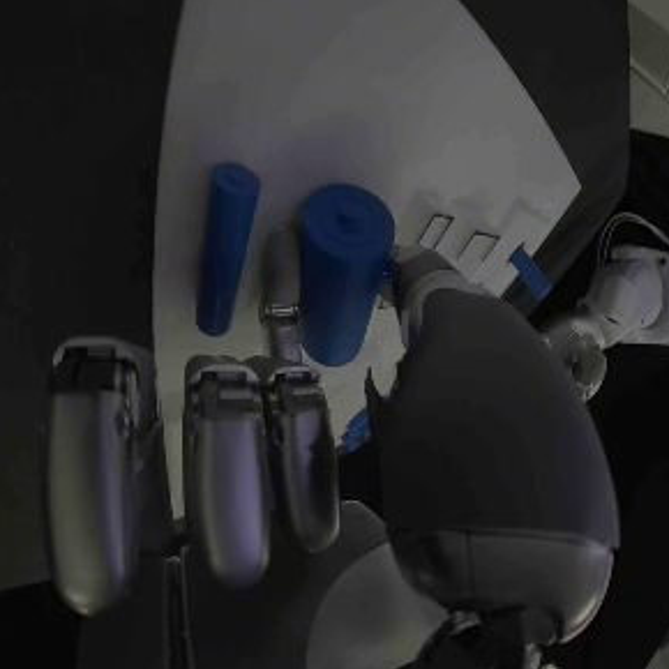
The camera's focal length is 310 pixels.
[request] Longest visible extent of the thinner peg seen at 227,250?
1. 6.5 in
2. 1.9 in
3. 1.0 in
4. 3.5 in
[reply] 2. 1.9 in
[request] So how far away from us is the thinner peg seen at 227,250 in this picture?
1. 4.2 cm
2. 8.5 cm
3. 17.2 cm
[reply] 2. 8.5 cm
